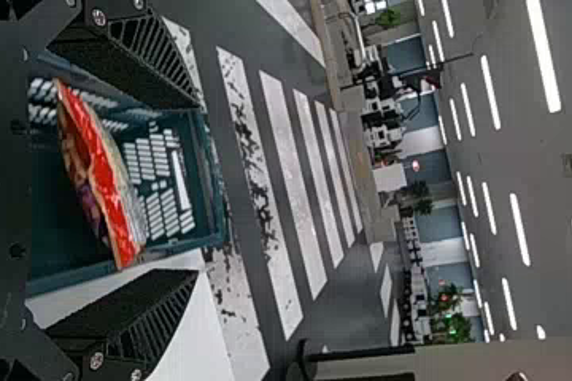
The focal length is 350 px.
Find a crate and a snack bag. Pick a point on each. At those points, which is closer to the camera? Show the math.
Crate: at (183, 150), depth ≈ 49.5 cm
Snack bag: at (91, 156), depth ≈ 31.0 cm
Depths: 31.0 < 49.5
Closer to the camera: snack bag
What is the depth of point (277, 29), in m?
4.006
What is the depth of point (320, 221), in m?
4.000
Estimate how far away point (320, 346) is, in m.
3.169
